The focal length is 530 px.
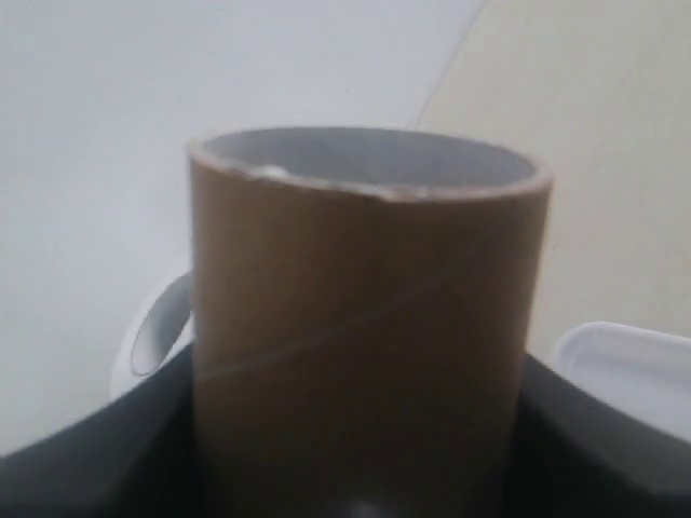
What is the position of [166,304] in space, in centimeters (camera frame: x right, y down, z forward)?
(-8.5, 3.4, 25.7)

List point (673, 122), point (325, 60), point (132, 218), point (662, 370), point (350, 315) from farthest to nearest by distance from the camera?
point (325, 60) > point (132, 218) > point (673, 122) > point (662, 370) > point (350, 315)

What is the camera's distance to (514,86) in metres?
0.516

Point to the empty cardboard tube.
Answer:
(362, 313)

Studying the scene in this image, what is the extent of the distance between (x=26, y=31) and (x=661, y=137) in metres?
0.468

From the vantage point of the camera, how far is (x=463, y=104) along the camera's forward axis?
563 mm

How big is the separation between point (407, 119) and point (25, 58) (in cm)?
37.1

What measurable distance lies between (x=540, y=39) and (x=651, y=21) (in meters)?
0.107

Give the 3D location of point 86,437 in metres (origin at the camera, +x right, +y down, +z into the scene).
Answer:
(-0.036, 0.028, 0.074)

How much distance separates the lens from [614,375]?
0.327 m

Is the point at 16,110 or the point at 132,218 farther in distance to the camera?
the point at 132,218

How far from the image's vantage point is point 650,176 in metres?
0.369

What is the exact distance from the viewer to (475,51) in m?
0.591

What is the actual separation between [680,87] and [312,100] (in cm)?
31.4

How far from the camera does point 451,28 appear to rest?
2.036 feet

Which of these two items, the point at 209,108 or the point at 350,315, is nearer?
the point at 350,315

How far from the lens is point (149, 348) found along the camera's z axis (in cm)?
25.3

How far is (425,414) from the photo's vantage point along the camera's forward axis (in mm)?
77
